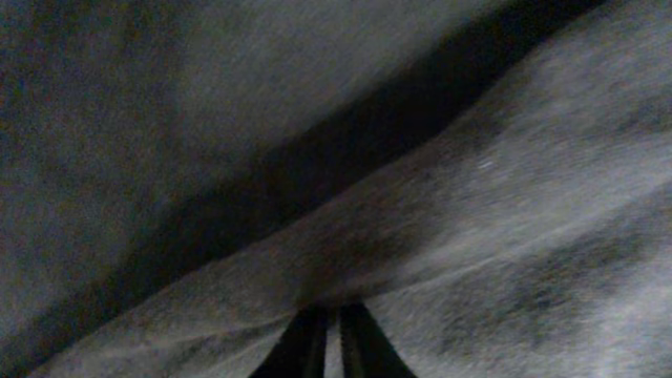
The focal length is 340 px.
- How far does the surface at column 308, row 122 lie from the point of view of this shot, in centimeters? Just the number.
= 8.4
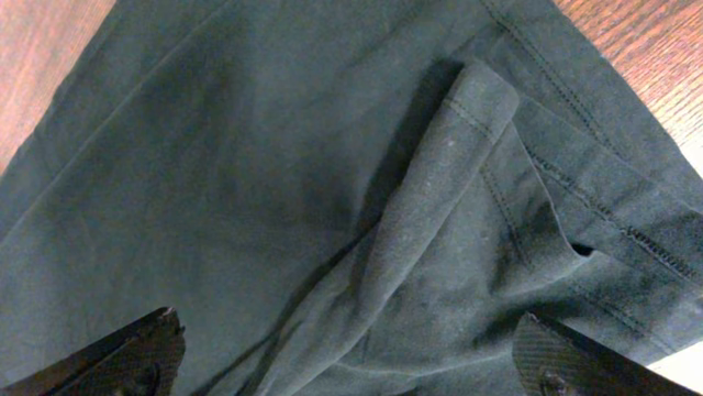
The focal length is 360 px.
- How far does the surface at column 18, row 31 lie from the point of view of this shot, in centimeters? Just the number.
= 30.6
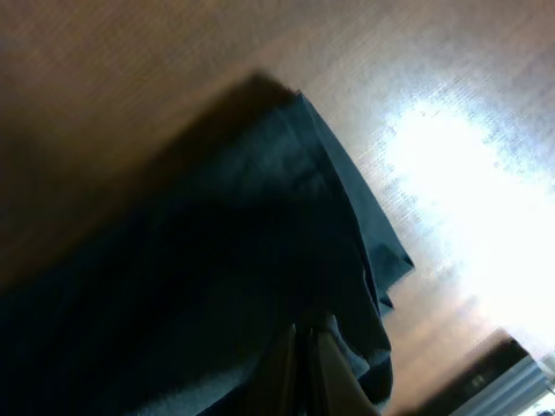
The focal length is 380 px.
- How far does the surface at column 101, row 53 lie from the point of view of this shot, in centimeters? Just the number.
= 17.3
